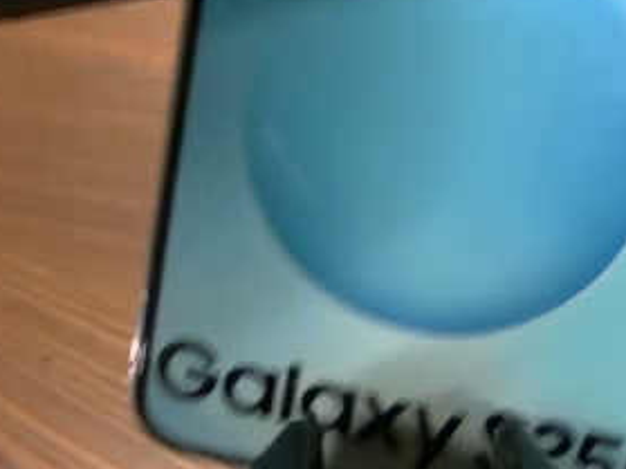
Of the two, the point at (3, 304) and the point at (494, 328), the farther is the point at (3, 304).
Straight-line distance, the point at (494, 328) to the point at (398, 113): 3cm.
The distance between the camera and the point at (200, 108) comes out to 9cm.
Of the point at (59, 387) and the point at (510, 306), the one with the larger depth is the point at (59, 387).
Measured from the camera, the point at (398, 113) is 9cm away.
